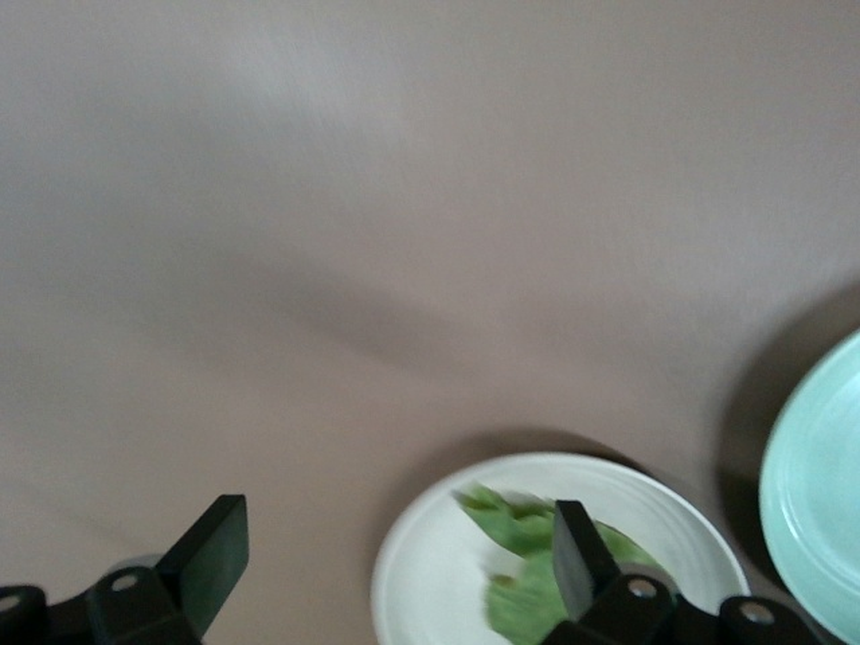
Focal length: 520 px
Question: The lettuce at column 532, row 578 within 10 cm of the fingers' ends? (Y/N)
Answer: N.

